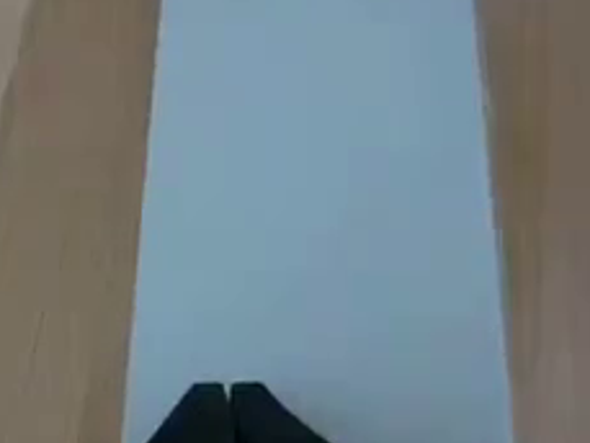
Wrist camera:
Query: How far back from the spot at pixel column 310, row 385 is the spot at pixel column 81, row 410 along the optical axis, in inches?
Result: 1.8 inches.
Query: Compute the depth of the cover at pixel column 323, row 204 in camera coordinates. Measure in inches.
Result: 4.3 inches.
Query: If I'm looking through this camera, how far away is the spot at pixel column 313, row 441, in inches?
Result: 3.5 inches.
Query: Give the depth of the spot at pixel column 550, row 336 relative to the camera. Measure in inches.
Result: 5.4 inches.
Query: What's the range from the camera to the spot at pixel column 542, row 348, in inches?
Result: 5.4 inches.
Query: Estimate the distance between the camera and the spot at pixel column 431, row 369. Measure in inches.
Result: 3.9 inches.
